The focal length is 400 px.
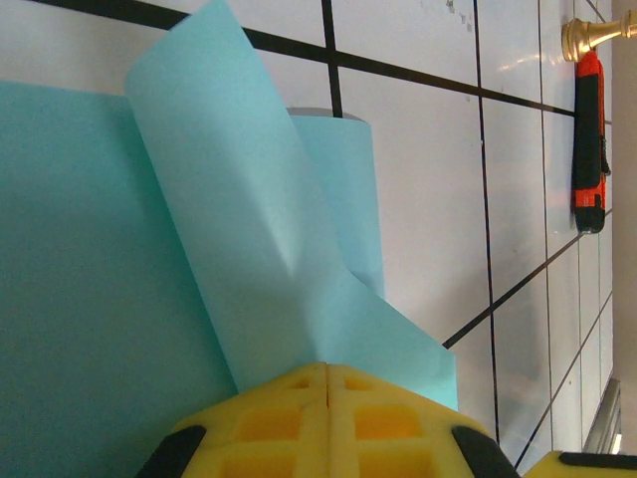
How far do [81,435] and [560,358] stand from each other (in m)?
0.325

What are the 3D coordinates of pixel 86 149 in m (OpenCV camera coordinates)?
(-0.037, -0.014, 0.062)

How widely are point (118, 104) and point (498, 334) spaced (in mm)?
193

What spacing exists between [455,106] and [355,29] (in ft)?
0.211

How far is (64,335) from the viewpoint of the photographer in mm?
60

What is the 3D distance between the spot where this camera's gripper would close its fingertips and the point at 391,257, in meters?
0.048

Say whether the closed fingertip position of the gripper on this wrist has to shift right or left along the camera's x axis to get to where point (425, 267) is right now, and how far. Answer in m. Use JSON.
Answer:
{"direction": "right", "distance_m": 0.038}

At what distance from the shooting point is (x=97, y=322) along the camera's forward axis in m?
0.063

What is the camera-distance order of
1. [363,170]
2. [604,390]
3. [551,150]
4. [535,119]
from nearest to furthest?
[363,170] → [535,119] → [551,150] → [604,390]

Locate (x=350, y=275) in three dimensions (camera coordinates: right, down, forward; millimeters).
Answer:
(9, 9, 101)

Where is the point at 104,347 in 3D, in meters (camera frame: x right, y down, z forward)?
(-0.035, 0.017, 0.064)

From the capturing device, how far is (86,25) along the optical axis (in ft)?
0.202

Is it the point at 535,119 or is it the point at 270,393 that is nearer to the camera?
the point at 270,393

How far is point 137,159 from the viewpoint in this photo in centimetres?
6.8

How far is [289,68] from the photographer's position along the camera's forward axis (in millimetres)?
93

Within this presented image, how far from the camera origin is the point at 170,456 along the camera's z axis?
56 mm

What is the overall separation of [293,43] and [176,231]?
5.4cm

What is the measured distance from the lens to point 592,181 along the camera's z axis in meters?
0.300

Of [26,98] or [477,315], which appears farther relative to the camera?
[477,315]

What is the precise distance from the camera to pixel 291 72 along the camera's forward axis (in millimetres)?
93

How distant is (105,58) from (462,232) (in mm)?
140

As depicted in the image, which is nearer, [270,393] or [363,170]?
[270,393]

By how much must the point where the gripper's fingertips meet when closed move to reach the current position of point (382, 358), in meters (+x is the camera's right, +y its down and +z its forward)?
(0.015, -0.005, 0.005)

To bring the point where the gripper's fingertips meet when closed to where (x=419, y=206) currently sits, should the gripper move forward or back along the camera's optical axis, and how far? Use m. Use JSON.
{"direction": "forward", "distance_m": 0.044}

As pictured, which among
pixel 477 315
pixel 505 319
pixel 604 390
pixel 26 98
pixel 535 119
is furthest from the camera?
pixel 604 390

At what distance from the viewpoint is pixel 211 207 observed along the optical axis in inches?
2.63

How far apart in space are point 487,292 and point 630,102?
0.461 m
